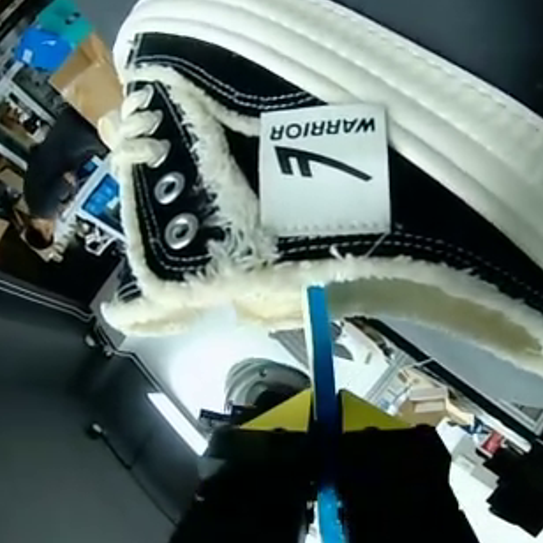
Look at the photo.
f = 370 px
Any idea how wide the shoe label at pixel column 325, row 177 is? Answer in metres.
Best guess: 0.034 metres.
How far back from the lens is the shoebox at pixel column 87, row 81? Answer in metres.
Depth: 0.641 metres.
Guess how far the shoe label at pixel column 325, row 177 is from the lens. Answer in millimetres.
Its depth is about 93 millimetres.
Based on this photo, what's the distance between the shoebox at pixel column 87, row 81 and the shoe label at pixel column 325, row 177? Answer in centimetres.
Around 83.2 centimetres.
